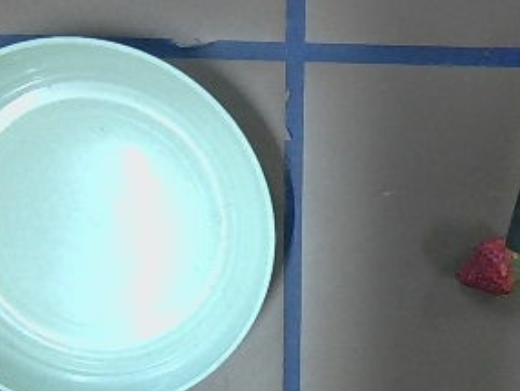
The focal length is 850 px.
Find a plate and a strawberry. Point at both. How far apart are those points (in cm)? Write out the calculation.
Plate: pixel (84, 228), depth ≈ 45.1 cm
Strawberry: pixel (493, 270), depth ≈ 43.6 cm
Gap in the image plane ≈ 21.5 cm
Depth gap = 45.1 - 43.6 = 1.5 cm
Distance = sqrt(gap in the image plane^2 + depth gap^2) = sqrt(21.5^2 + 1.5^2) = 21.6 cm
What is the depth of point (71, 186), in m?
0.45
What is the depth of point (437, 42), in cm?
43.4
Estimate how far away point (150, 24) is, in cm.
43.1
